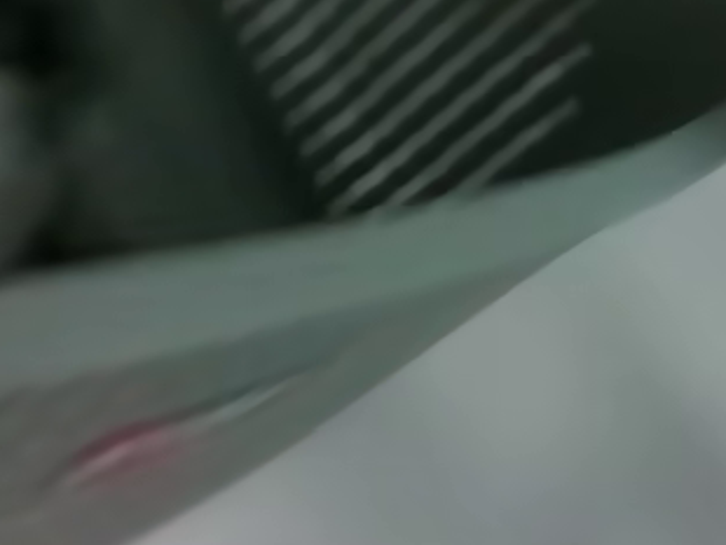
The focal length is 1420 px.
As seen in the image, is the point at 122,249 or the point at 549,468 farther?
the point at 549,468

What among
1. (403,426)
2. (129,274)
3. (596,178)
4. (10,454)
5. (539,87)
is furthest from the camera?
(403,426)

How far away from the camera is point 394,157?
16.75 inches

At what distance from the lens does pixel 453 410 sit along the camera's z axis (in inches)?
19.30

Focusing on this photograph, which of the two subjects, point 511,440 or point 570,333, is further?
point 570,333

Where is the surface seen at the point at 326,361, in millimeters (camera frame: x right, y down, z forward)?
(-7, 17, 265)

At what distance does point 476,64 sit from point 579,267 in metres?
0.227

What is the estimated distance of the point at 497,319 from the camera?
54.4 centimetres

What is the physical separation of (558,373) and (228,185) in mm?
177

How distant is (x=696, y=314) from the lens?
0.673 meters

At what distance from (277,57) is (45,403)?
0.273m

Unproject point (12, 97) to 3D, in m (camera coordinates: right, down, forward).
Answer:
(-0.097, -0.049, 0.401)

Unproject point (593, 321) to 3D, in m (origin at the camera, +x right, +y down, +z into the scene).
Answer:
(0.097, 0.021, 0.596)

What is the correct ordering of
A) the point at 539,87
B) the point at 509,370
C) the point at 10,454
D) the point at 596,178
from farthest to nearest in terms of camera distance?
the point at 509,370, the point at 539,87, the point at 596,178, the point at 10,454

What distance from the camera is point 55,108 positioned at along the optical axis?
41.1cm

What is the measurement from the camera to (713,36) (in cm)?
36.3

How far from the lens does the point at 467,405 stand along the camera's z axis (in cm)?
49.8

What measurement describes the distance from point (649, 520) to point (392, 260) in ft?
1.208

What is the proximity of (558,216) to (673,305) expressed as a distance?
0.428m

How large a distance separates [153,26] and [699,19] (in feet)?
0.558

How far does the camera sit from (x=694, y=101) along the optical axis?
0.372 m

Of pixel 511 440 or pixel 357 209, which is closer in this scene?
pixel 357 209

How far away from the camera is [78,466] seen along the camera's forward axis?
21.8cm
